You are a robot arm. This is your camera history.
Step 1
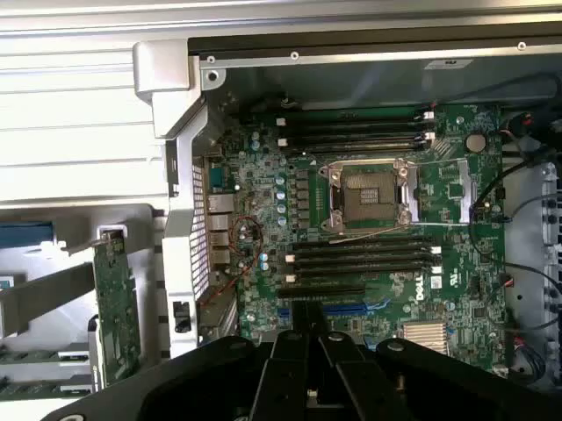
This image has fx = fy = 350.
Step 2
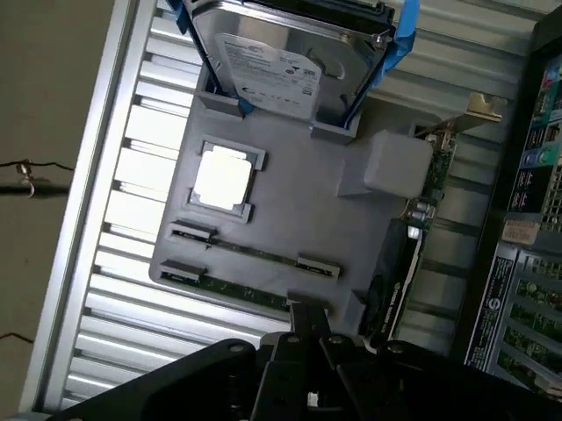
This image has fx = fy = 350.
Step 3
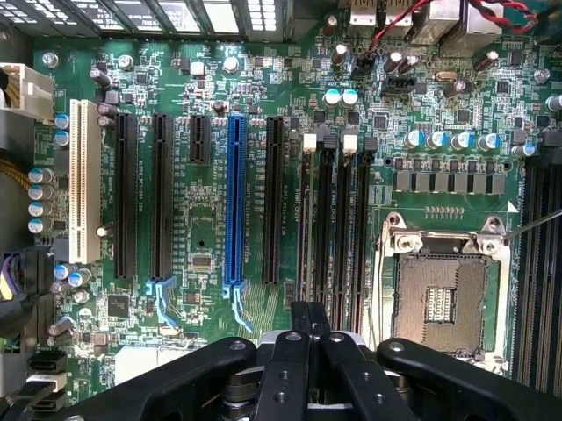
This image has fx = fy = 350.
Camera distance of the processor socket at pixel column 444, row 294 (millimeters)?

193 millimeters.

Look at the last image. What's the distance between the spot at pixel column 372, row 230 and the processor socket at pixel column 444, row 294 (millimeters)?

54 millimeters.

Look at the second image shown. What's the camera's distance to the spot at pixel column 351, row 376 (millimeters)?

85 millimeters.

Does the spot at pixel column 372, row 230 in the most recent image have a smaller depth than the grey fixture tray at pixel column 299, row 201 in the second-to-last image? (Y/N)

Y.

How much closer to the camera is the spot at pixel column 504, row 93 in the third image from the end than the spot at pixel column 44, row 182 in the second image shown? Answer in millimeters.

189 millimeters.

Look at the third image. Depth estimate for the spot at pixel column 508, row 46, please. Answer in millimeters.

188 millimeters.

